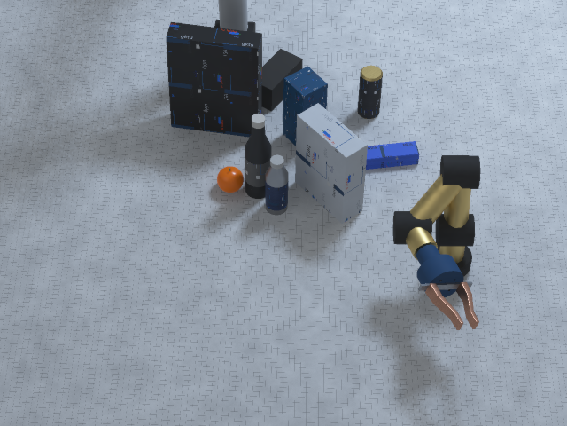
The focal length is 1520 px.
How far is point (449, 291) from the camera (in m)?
3.122
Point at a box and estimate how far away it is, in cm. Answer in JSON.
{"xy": [276, 75], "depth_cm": 363.2}
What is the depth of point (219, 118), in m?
3.566
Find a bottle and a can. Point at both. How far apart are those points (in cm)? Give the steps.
Bottle: pixel (257, 158), depth ≈ 336.8 cm
Can: pixel (369, 91), depth ≈ 356.9 cm
Offset in the image plane ≈ 30.8 cm
Depth offset = 356.9 - 336.8 = 20.1 cm
Straight-line distance = √(offset in the image plane² + depth offset²) = √(30.8² + 20.1²) = 36.8 cm
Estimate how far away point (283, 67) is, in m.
3.653
